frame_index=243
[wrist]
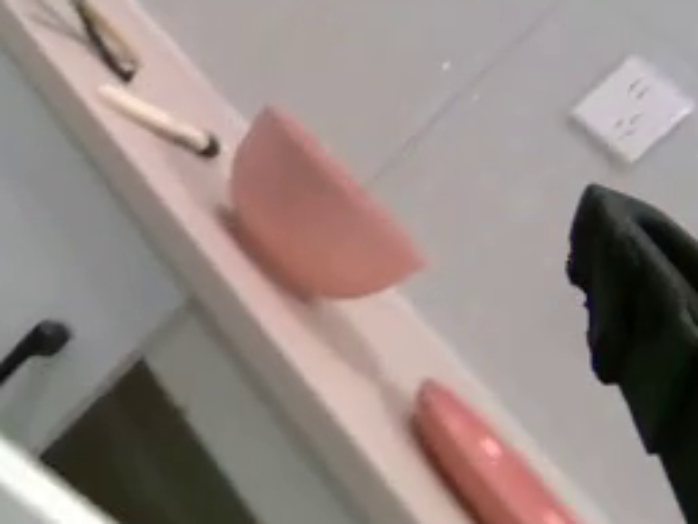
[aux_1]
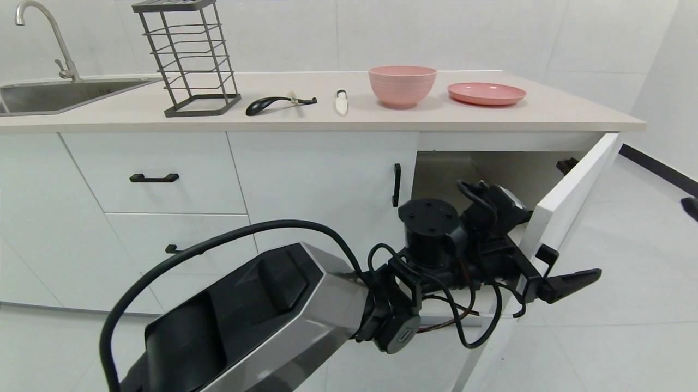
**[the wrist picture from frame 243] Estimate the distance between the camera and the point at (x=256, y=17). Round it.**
About 117 cm

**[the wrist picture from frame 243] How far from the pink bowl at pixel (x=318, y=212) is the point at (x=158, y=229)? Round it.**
About 10 cm

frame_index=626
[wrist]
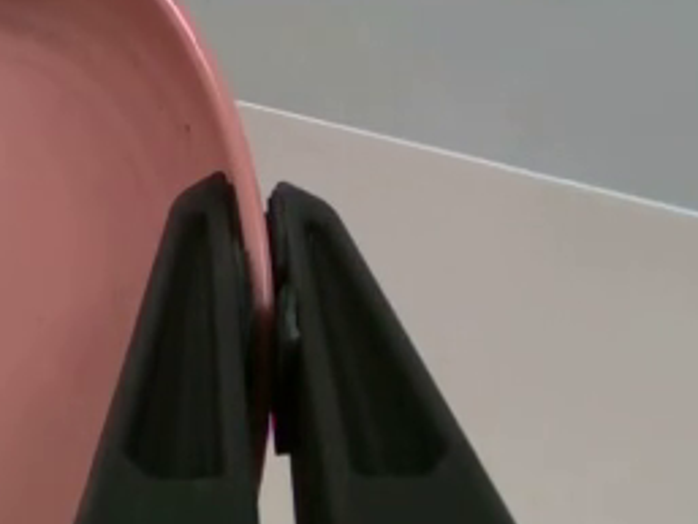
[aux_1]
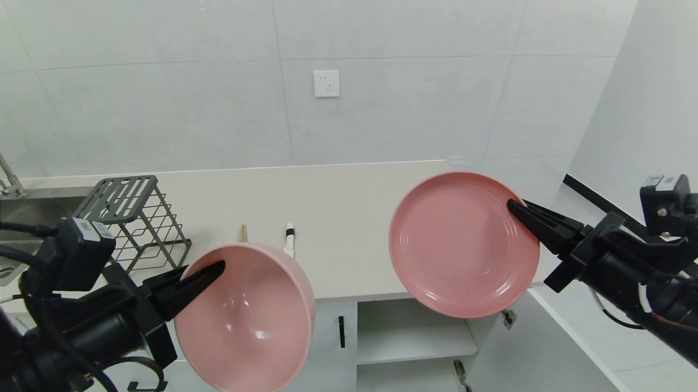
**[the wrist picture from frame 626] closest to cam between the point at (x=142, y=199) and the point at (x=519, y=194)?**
The point at (x=142, y=199)

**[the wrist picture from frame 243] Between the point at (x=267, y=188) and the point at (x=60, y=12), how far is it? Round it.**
About 27 cm

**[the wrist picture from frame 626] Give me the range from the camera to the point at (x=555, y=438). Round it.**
About 54 cm

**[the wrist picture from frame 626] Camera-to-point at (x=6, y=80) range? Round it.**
About 15 cm

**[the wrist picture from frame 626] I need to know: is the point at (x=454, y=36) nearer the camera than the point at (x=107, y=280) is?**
No

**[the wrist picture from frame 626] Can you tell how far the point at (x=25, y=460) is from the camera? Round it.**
About 14 cm

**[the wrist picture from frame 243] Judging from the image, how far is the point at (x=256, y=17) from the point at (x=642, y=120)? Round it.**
About 50 cm

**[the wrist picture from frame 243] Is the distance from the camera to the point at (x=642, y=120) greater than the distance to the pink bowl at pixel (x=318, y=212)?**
Yes

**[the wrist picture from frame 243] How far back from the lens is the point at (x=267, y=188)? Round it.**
About 53 cm

